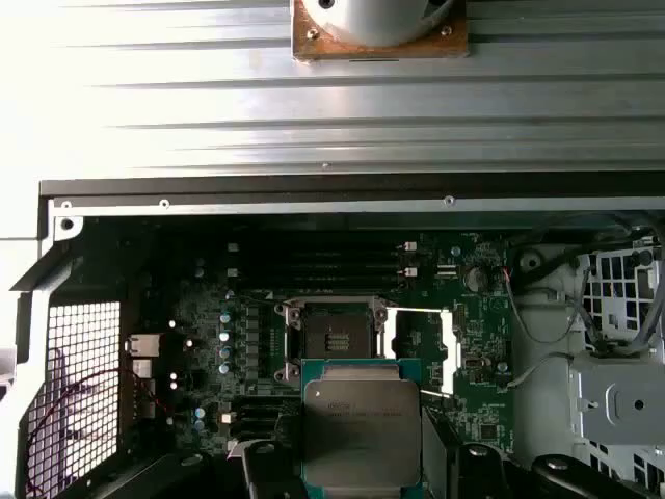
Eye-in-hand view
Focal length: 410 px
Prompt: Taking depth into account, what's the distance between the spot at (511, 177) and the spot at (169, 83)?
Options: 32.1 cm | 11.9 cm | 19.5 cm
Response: 32.1 cm

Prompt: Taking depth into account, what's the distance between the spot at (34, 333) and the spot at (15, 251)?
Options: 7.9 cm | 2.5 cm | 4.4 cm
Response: 4.4 cm

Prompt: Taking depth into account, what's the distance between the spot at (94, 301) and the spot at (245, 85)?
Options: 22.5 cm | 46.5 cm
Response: 22.5 cm

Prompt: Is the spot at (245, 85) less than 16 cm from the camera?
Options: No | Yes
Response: No

